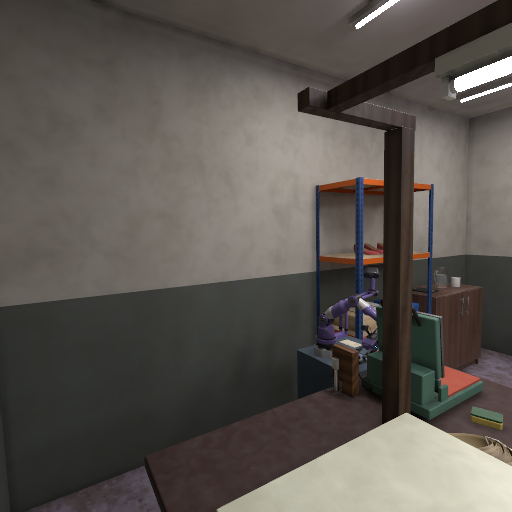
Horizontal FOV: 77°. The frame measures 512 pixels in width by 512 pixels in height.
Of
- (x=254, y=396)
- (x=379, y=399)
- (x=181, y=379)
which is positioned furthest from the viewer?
(x=254, y=396)

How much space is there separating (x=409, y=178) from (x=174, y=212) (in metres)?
1.394

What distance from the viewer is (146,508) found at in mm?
1700

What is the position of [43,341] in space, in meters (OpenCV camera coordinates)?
(-1.121, 0.451, 1.699)

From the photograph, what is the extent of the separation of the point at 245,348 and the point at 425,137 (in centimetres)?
284.0

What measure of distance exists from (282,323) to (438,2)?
2229 millimetres

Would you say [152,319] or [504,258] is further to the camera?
[504,258]

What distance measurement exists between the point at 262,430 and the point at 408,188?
1.001 metres

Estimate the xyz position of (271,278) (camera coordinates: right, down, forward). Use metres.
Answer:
(0.117, 0.170, 2.437)

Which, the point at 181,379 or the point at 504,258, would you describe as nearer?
the point at 181,379

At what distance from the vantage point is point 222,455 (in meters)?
1.051

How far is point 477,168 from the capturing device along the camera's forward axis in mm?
3741

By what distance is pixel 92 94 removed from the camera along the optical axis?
5.762 feet

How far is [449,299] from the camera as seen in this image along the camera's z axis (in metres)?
2.971

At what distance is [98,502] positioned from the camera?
1745 mm

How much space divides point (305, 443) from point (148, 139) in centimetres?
176.5

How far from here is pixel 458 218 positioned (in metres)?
3.784

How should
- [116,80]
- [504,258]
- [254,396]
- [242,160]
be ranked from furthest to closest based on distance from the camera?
[504,258] > [254,396] > [242,160] > [116,80]

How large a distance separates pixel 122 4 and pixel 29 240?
4.502 feet

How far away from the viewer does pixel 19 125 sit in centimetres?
159.9

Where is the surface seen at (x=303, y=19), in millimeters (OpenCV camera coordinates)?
(284, -1414, 1926)

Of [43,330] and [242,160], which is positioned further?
[242,160]

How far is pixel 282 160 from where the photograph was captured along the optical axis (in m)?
2.434
